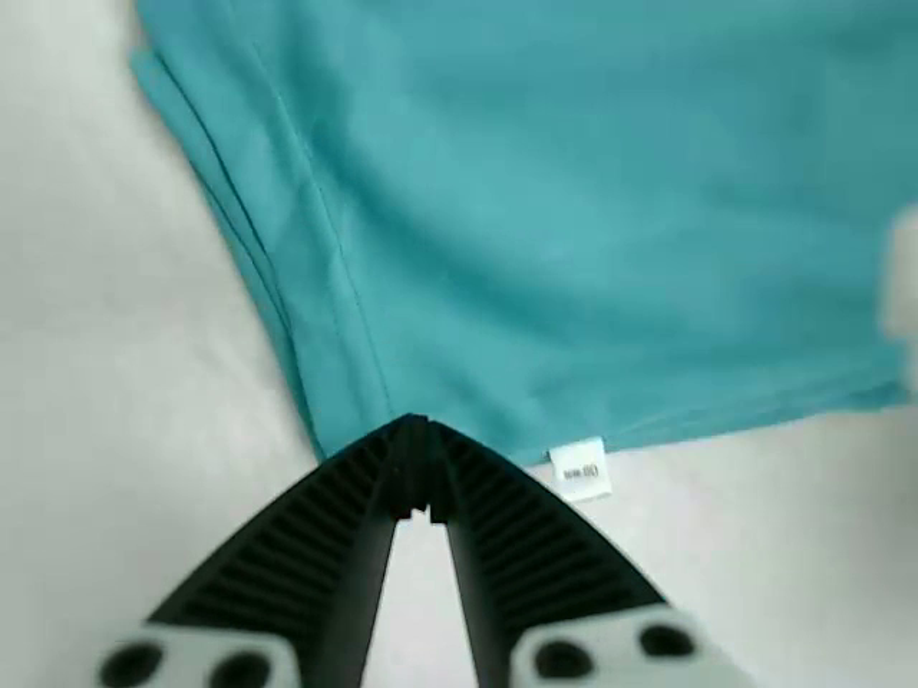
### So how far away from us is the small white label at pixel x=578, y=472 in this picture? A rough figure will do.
18cm.

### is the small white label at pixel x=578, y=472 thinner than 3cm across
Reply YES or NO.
YES.

